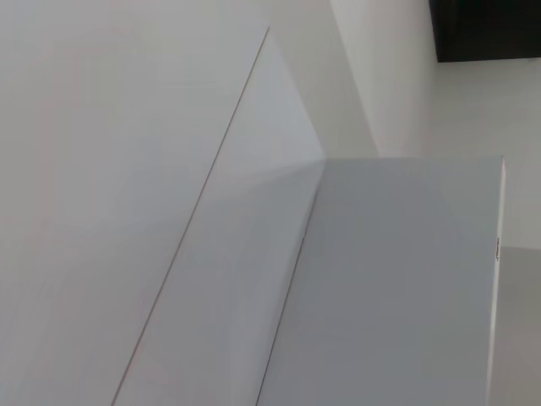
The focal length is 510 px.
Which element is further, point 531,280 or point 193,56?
point 531,280

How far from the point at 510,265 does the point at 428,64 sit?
1032 millimetres

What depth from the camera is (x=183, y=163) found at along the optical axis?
709 millimetres

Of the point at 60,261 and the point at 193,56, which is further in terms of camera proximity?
the point at 193,56

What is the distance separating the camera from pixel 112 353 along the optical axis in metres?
0.599

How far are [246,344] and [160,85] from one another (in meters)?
0.463

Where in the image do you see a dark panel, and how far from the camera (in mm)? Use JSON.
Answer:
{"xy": [486, 30], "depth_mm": 2525}

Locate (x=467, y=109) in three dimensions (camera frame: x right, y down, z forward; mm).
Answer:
(971, -462, 2497)

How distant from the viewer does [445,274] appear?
95.0 cm

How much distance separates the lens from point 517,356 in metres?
1.821

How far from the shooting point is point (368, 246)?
1.028 meters

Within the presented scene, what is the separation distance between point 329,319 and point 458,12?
2.072 meters

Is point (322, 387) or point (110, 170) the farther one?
point (322, 387)

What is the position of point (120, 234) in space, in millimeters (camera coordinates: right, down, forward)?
(-169, 34, 604)

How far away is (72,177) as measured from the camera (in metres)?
0.540

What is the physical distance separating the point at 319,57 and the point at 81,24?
755mm

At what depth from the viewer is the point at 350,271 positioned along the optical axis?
1009 mm

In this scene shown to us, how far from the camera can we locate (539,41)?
8.185 ft
